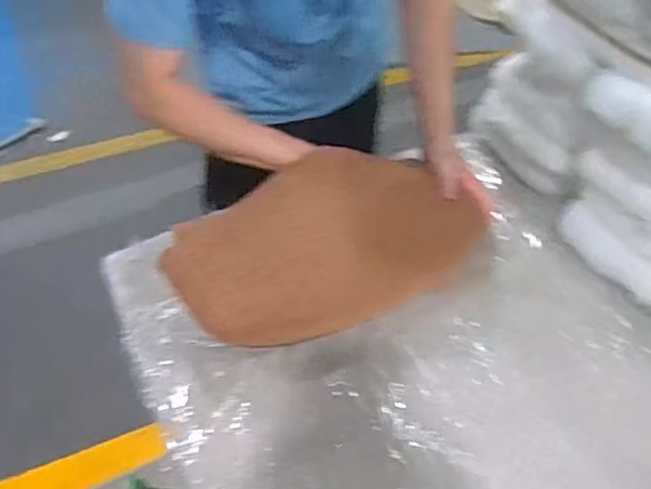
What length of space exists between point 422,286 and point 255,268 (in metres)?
0.233

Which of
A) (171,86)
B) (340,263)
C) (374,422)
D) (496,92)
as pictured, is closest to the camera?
(374,422)

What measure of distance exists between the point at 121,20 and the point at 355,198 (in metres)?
0.398

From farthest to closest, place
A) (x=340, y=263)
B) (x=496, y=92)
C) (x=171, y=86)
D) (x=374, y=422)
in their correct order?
1. (x=496, y=92)
2. (x=171, y=86)
3. (x=340, y=263)
4. (x=374, y=422)

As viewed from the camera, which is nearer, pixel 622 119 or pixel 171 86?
pixel 622 119

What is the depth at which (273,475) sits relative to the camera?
0.691m

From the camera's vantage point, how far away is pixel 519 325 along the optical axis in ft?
2.753

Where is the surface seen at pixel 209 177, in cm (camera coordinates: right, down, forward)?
(-23.4, -13.4, 129.1)

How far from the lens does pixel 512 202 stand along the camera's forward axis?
1.028m

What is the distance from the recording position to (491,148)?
3.443 feet

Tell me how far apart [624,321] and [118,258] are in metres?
0.693

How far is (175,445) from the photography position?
0.711 meters

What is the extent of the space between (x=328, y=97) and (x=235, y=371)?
58.3 cm

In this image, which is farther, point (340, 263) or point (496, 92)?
point (496, 92)

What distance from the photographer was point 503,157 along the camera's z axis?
103.4 centimetres

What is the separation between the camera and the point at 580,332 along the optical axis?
823 mm

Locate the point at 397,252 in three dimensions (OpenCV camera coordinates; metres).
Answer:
(0.098, 0.011, 0.871)

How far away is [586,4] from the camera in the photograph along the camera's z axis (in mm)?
820

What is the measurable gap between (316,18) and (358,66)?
0.142 meters

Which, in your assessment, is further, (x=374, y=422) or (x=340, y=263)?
(x=340, y=263)

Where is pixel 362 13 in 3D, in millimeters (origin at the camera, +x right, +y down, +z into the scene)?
(62, -383, 1065)

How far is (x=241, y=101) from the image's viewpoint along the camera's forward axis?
111.7 centimetres

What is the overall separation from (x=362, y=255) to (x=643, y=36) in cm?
42.1
